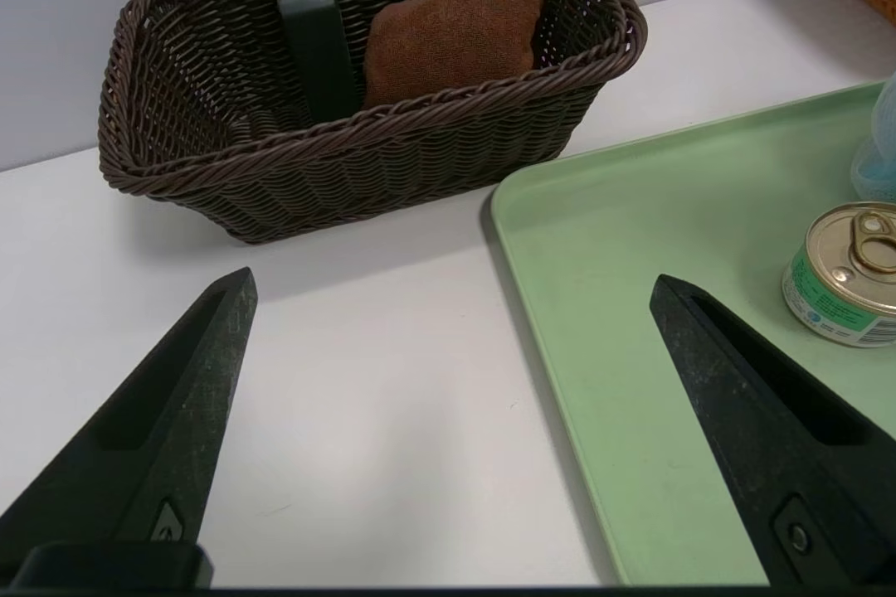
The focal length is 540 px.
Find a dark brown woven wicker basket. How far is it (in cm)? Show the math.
Pixel: (379, 157)
Opposite edges: (99, 121), (579, 121)
Apparent size = 579 - 99 = 480 px
Actual size ≈ 27.5 cm
Depth = focal length × actual size / apparent size = 540 × 27.5 / 480 = 30.9 cm
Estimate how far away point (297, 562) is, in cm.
25.2
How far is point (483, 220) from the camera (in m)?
0.349
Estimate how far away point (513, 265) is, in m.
0.311
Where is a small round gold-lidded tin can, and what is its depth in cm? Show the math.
Pixel: (860, 274)
Opposite edges: (863, 201), (863, 347)
Apparent size = 347 - 201 = 146 px
Actual size ≈ 7.3 cm
Depth = focal length × actual size / apparent size = 540 × 7.3 / 146 = 27.0 cm
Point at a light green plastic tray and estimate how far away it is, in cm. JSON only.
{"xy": [628, 249], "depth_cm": 31.6}
